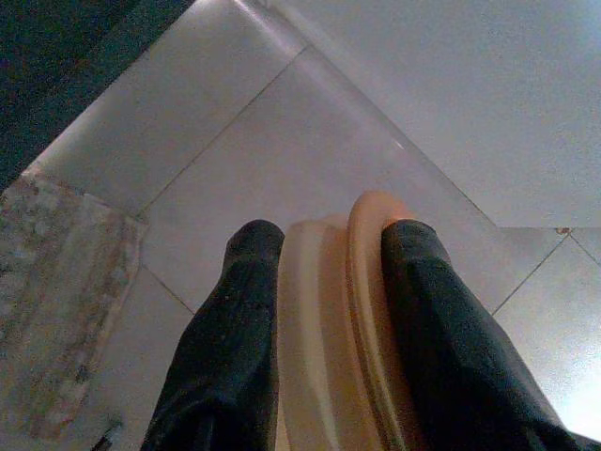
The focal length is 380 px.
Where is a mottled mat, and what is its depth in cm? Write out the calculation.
Pixel: (57, 311)
Endpoints: (70, 189), (70, 426)
Apparent span = 426 - 189 = 237 px
True span ≈ 41.3 cm
Depth = focal length × true span / apparent span = 380 × 41.3 / 237 = 66.2 cm
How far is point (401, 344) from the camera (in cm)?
6.6
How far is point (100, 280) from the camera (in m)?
0.672
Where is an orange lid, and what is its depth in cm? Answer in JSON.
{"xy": [334, 311], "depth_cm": 7.0}
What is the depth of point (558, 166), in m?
0.446
